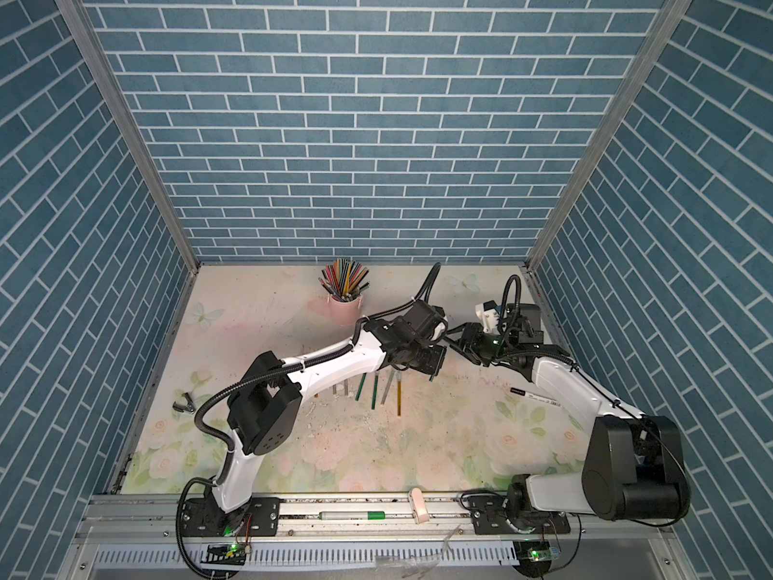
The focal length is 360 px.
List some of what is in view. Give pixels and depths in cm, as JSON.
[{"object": "beige eraser on rail", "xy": [422, 515], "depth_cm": 73.7}]
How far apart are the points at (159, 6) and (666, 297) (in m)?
1.203
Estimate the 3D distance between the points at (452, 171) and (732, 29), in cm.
55.2
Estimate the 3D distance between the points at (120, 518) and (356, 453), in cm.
52.4
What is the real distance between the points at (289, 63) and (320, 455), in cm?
89.8
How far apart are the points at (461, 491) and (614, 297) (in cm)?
60.7
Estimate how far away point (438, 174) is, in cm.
100.6
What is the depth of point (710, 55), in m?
0.668
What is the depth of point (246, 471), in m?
0.577
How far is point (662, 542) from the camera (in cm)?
73.1
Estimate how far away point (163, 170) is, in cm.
99.7
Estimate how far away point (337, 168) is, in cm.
99.3
